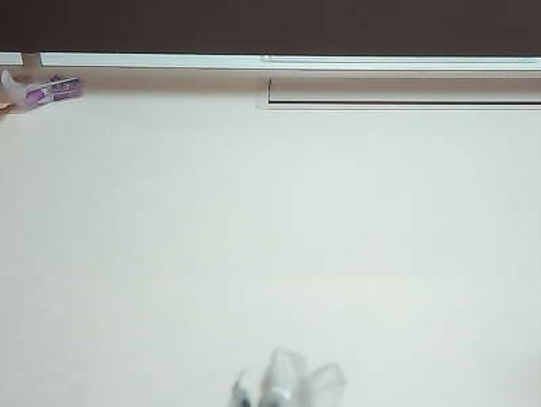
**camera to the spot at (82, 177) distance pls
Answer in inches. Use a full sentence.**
The spot at (82, 177) lies at roughly 21.4 in from the camera.

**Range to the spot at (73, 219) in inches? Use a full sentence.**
The depth at the spot at (73, 219) is 19.0 in.

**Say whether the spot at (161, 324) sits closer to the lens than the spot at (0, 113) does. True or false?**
True.

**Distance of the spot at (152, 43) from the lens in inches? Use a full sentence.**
In camera coordinates, the spot at (152, 43) has a depth of 31.9 in.

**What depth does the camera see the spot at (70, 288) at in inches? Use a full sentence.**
The camera is separated from the spot at (70, 288) by 15.9 in.

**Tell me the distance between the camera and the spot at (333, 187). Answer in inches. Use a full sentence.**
The spot at (333, 187) is at a depth of 20.5 in.

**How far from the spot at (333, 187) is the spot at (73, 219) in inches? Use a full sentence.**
Going straight from the spot at (73, 219) to the spot at (333, 187) covers 8.3 in.

